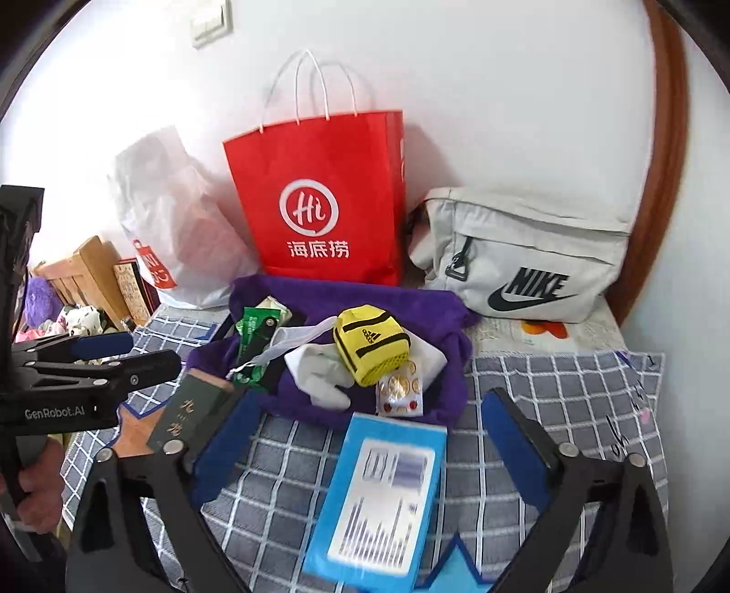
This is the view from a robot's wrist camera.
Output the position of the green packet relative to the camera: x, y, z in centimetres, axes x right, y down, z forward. -17.3, 3.6, 36.4
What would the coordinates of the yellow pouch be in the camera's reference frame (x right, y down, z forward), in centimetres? -0.1, 4.1, 28.6
